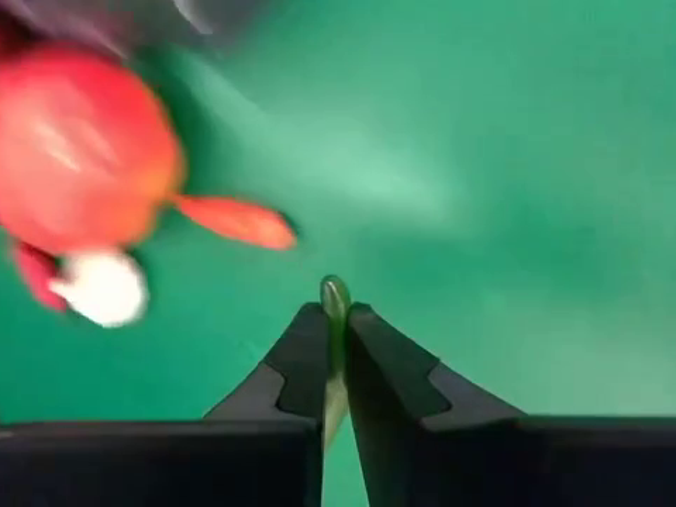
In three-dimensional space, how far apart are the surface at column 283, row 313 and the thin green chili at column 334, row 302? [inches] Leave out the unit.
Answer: 4.3
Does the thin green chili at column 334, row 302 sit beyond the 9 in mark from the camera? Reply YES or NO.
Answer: NO
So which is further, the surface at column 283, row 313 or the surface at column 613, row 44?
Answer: surface at column 283, row 313
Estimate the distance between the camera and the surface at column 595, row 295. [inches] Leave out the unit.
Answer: 6.8
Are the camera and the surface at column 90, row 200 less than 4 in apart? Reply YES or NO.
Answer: NO
